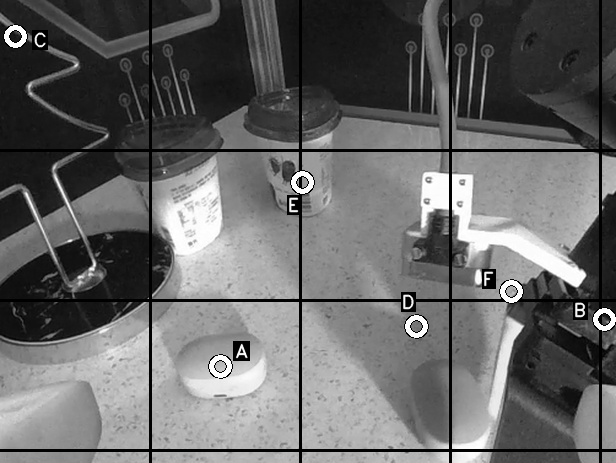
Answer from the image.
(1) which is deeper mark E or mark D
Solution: mark E
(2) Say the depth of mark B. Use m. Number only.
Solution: 0.161
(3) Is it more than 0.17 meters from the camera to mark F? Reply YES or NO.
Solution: YES
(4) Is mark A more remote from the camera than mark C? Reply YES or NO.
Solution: NO
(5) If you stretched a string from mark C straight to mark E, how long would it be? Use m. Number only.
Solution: 0.335
